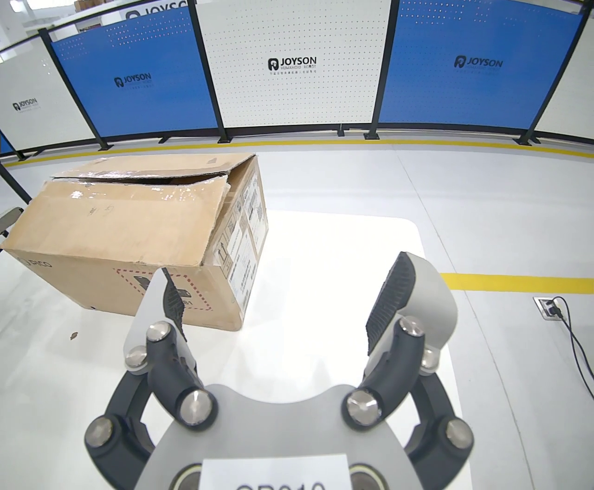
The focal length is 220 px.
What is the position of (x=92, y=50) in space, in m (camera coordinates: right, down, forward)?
(-1.760, -1.812, 1.750)

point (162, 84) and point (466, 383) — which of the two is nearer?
point (466, 383)

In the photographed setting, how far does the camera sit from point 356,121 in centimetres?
209.3

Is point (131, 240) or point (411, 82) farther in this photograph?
point (411, 82)

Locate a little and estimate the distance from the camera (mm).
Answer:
(139, 204), 281 mm

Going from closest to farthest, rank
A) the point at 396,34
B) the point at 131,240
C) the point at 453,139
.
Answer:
1. the point at 131,240
2. the point at 396,34
3. the point at 453,139

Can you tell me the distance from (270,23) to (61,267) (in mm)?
2220

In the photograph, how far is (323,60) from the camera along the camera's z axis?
1744 millimetres

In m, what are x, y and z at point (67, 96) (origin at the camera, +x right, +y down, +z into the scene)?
(-2.264, -1.598, 2.041)

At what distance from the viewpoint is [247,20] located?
157.7 centimetres

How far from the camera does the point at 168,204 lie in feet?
0.890

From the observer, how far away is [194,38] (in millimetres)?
1682

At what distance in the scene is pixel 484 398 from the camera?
75.2cm

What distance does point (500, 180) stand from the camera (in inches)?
62.58

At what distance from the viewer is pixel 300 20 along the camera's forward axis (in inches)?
61.28

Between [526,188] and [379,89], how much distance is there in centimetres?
139.3

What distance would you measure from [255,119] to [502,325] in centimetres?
239.7

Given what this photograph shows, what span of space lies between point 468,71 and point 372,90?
2.605 feet
